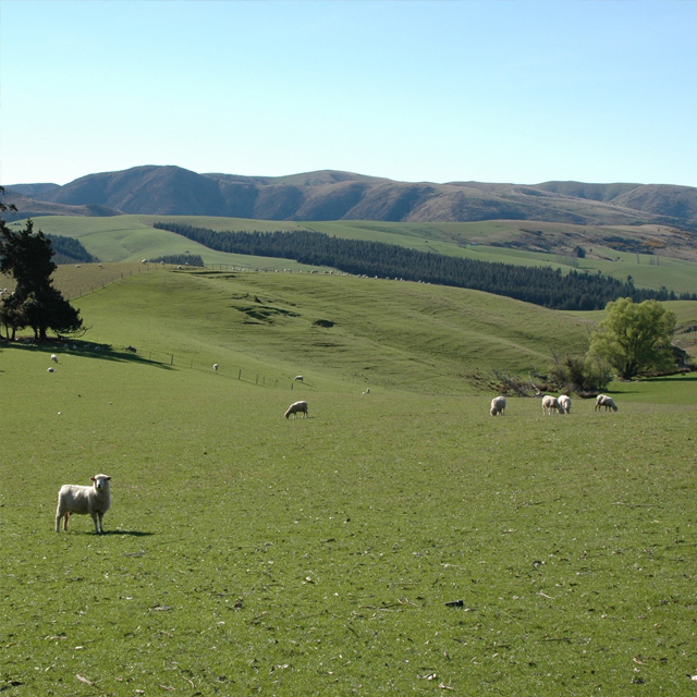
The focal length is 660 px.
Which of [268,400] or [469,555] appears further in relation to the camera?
[268,400]

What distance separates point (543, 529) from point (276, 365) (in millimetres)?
61618

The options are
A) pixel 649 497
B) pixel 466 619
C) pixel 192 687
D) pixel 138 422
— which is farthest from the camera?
pixel 138 422

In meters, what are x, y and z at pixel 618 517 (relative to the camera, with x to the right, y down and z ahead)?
(8.02, 5.04, 19.72)

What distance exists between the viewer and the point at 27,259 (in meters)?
71.4

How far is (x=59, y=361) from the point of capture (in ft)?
198

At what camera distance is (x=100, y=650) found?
12.0 m

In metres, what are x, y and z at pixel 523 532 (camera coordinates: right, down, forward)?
(4.98, 5.23, 18.89)

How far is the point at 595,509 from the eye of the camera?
2066cm

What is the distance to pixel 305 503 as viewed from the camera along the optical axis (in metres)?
22.2

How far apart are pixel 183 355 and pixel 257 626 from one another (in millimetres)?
61572

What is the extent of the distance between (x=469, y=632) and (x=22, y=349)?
6300 centimetres

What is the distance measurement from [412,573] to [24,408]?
31.8 meters

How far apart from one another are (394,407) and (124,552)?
27967 mm

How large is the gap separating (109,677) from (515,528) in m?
12.0

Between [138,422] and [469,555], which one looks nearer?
[469,555]

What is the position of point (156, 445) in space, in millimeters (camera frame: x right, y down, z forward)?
(-9040, 4584, 31156)

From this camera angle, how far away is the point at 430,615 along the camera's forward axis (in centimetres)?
1359

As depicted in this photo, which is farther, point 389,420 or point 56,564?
point 389,420

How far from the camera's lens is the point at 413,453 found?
2897cm

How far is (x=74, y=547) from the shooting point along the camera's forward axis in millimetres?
17828

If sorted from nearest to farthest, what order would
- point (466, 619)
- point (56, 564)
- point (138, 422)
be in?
point (466, 619) → point (56, 564) → point (138, 422)

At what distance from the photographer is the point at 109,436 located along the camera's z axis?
32.9 meters
